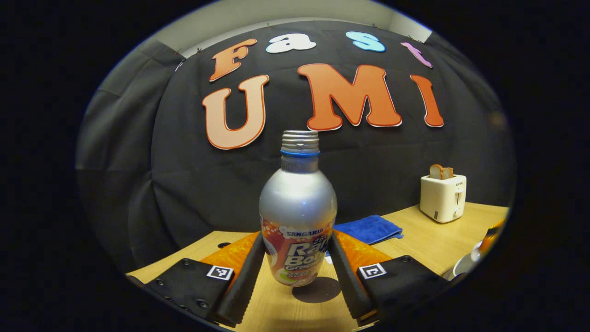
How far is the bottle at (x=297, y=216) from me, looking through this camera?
Depth: 8.3 centimeters.
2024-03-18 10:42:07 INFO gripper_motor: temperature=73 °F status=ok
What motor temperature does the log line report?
The log line reports a motor temperature of 73 °F.
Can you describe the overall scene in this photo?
A gripper with two dark fingers reaches toward a silver bottle with a colourful label on a wooden table. Behind it, a toaster and a blue cloth sit on the table in front of a black curtain. Large letters hang on the curtain, and the round fisheye view is surrounded by black.
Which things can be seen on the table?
A bottle, a blue cloth and a toaster
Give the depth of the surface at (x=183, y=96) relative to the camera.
48.4 centimeters.
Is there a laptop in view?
No, there isn't one.
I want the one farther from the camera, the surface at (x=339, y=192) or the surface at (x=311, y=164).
The surface at (x=339, y=192) is more distant.
